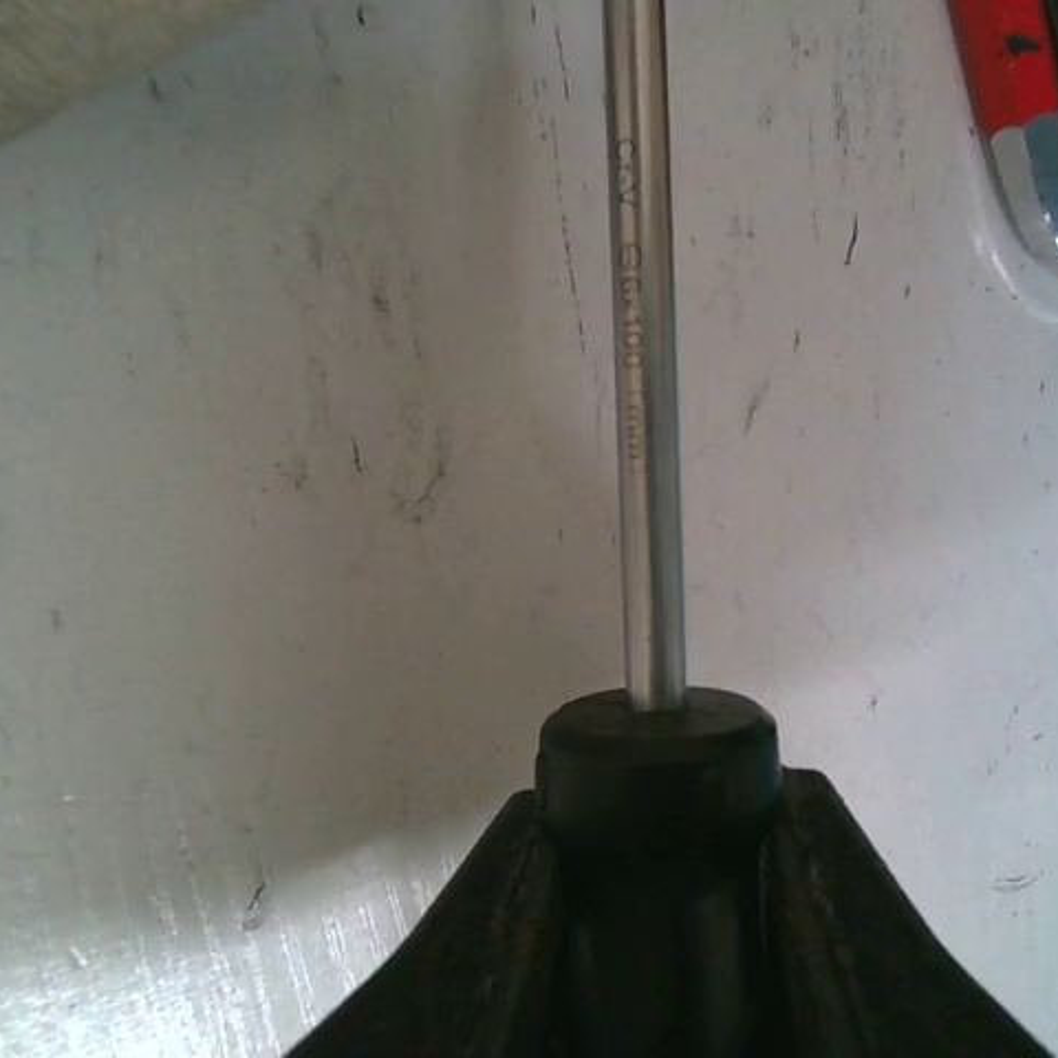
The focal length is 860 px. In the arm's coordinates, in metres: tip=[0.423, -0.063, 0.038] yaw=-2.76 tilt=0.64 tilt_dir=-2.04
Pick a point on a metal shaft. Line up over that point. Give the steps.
Metal shaft: at (646, 397)
Going straight down, the gripper lands at: (652, 820)
Gap right in the image ≈ -0.006 m
Gap up in the image ≈ 0.045 m
Image right, in the arm's axes = (cos(yaw), sin(yaw)) = (cos(-2.76), sin(-2.76)) = (-0.928, -0.372)
Image up, in the arm's axes = (-sin(yaw), cos(yaw)) = (0.372, -0.928)
Move = gap right × image right + gap up × image up = -0.006 × (-0.928, -0.372) + 0.045 × (0.372, -0.928) = (0.022, -0.040) m
Target = tip + move = (0.423, -0.063) + (0.022, -0.040) = (0.445, -0.103) m
Length of the move = √(0.022² + (-0.040)²) = 0.046 m
Lined up before moving (within 0.02 m)? 0.046 ≥ 0.02, so no
